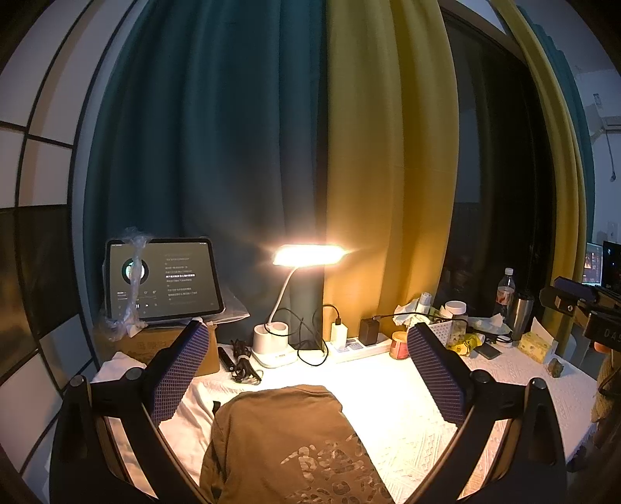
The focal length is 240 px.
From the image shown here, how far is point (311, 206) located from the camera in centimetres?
51.5

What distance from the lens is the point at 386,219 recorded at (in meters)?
0.524

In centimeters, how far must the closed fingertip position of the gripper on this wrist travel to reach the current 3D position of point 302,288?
45.5

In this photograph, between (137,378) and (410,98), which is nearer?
(137,378)

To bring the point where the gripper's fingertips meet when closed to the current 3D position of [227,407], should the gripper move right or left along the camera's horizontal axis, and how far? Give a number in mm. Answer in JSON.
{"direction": "left", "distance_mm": 142}

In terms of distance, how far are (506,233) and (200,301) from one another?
1.283m

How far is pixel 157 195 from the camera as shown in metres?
0.469

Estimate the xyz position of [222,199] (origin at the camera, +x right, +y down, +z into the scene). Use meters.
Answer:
(-0.189, -0.122, 0.477)

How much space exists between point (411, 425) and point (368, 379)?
167mm

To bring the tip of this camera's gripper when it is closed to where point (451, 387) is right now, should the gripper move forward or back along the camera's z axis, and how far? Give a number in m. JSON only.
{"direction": "back", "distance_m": 0.066}

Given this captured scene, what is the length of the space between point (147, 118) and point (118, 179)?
0.169m

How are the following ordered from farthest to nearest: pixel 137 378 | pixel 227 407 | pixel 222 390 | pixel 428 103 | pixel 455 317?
pixel 455 317 → pixel 428 103 → pixel 222 390 → pixel 227 407 → pixel 137 378

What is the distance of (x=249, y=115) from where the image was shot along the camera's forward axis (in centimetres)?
41.2

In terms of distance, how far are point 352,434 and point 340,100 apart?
663 millimetres

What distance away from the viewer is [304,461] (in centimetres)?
25.1

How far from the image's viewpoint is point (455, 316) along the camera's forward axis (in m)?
0.542

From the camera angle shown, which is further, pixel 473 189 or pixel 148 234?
pixel 473 189

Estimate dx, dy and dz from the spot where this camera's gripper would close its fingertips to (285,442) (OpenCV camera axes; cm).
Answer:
(-3.9, 25.4, 15.5)

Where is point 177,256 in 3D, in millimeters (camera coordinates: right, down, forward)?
(-278, 1, 442)

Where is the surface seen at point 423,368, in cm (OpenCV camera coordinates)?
(4.9, 4.9, 8.7)

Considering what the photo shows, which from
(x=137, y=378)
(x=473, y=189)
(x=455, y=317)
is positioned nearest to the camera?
(x=137, y=378)

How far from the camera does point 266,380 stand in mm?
467

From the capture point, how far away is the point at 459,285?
37.21 inches

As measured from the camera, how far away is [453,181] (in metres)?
0.501

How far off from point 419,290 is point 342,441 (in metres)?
0.438

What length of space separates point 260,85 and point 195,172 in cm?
23.2

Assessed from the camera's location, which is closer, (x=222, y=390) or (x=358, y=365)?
(x=222, y=390)
